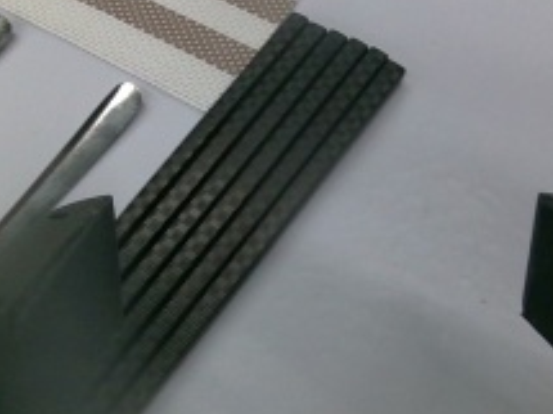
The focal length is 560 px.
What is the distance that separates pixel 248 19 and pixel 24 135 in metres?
0.074

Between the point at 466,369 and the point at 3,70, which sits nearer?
the point at 466,369

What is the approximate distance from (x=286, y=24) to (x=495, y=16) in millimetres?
65

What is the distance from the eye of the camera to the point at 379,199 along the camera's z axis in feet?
0.480

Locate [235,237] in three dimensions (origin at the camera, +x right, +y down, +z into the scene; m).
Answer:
(-0.010, 0.008, 0.138)

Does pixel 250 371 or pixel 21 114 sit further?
pixel 21 114

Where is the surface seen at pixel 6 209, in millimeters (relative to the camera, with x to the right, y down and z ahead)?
(-71, 1, 146)

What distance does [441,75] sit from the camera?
0.161 meters

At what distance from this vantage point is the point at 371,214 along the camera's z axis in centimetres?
14.5

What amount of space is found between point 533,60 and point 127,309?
0.438 feet

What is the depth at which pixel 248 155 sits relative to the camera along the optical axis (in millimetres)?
147

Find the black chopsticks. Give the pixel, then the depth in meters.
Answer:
[243,194], 0.143 meters

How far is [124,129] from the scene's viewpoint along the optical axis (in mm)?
155

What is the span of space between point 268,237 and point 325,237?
0.58 inches

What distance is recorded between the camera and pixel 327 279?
0.138 m

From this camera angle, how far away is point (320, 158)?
0.146m

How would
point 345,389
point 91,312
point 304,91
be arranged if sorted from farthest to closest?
1. point 304,91
2. point 345,389
3. point 91,312

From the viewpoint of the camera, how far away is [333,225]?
0.144m
